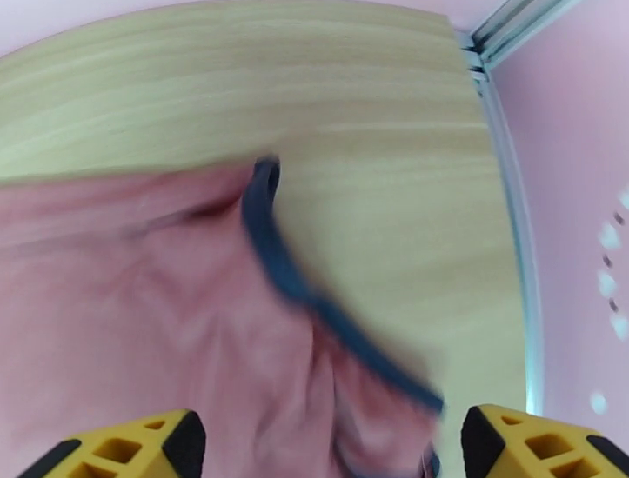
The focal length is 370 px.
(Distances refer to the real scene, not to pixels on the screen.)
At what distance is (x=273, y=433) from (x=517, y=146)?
0.386 m

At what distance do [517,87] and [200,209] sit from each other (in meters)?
0.362

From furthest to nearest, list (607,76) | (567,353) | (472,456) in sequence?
1. (567,353)
2. (607,76)
3. (472,456)

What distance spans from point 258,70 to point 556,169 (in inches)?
12.14

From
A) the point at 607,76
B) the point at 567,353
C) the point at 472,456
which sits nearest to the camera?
the point at 472,456

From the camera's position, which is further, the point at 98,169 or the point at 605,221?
the point at 605,221

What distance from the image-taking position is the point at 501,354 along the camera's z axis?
0.283m

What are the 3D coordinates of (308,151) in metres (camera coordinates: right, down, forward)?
(-0.005, -0.065, 0.268)

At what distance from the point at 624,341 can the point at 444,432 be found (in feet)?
0.661

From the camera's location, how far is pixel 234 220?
249mm

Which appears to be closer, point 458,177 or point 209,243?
point 209,243

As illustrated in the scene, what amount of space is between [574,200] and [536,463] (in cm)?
34.0

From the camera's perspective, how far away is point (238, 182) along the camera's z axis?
9.91 inches

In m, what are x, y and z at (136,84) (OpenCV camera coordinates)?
(-0.143, -0.124, 0.245)

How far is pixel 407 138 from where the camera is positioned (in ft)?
0.950

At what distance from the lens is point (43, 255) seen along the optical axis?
0.698 ft

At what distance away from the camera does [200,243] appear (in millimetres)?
242

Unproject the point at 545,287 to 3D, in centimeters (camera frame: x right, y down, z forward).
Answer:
(26.0, 5.3, 35.0)

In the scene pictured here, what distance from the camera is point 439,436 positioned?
10.20 inches

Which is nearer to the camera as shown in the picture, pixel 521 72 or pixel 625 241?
pixel 625 241

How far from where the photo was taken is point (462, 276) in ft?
0.929

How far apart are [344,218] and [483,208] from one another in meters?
0.131

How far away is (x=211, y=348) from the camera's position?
234mm
